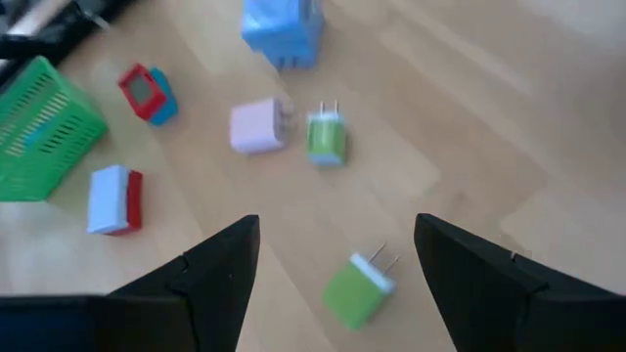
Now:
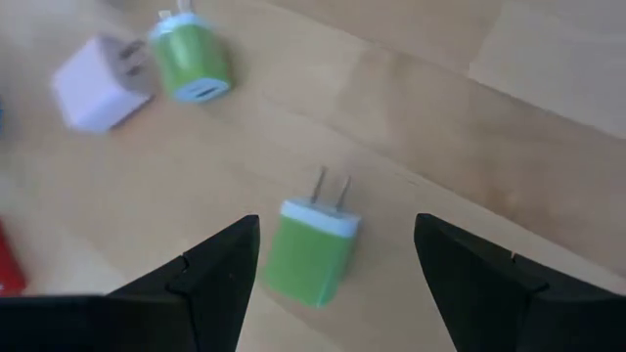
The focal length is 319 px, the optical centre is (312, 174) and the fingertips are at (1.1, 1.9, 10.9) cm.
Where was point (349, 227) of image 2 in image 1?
[388, 287]
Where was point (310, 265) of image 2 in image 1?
[356, 299]
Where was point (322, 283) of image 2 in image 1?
[357, 313]
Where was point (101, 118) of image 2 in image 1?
[249, 147]
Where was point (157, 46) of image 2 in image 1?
[309, 124]
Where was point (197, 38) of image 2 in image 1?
[337, 131]
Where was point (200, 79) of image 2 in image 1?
[329, 155]
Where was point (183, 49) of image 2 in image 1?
[325, 134]
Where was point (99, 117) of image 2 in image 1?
[249, 146]
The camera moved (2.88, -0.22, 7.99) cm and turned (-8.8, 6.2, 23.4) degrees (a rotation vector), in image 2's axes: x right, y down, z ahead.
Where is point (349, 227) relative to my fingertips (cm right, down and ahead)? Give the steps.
In image 1: (388, 287)
Lens distortion: small
Without the rotation = (388, 287) rotated by (8.8, -6.2, -23.4) degrees = (378, 204)
Disparity in x = 378 - 349 = 29 px
Pixels from centre = 378 - 312 = 66 px
Depth = (focal length * move right - pixels from centre * move ahead) / disparity = (319 * 2.88 - 66 * 7.99) / 29 = (918.72 - 527.34) / 29 = 391.38 / 29 = 13.5 cm
Right of the camera = (x - centre x) * depth / focal length = (349 - 312) * 13.5 / 319 = 1.6 cm
Down from the camera = (y - centre y) * depth / focal length = (227 - 174) * 13.5 / 319 = 2.2 cm
Offset = (right, down, depth) - fingertips = (1.6, 2.2, 13.5) - (1.1, 1.9, 10.9) = (0.5, 0.3, 2.6) cm
Would closing now pinch that exact spot? no
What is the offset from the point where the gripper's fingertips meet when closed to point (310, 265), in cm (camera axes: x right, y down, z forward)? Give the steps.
In image 1: (356, 299)
Lens distortion: small
Without the rotation = (356, 299) rotated by (8.8, -6.2, -23.4) degrees = (355, 226)
Disparity in x = 355 - 310 = 45 px
Pixels from centre = 355 - 312 = 43 px
Depth = (focal length * move right - pixels from centre * move ahead) / disparity = (319 * 2.88 - 43 * 7.99) / 45 = (918.72 - 343.57) / 45 = 575.15 / 45 = 12.8 cm
Right of the camera = (x - centre x) * depth / focal length = (310 - 312) * 12.8 / 319 = -0.1 cm
Down from the camera = (y - centre y) * depth / focal length = (265 - 174) * 12.8 / 319 = 3.7 cm
Offset = (right, down, depth) - fingertips = (-0.1, 3.7, 12.8) - (1.1, 1.9, 10.9) = (-1.2, 1.8, 1.9) cm
Would closing now pinch that exact spot? no
